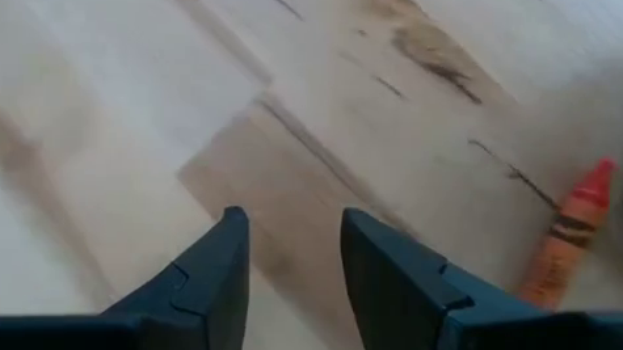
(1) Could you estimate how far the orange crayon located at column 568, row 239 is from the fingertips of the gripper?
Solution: 2.9 inches.
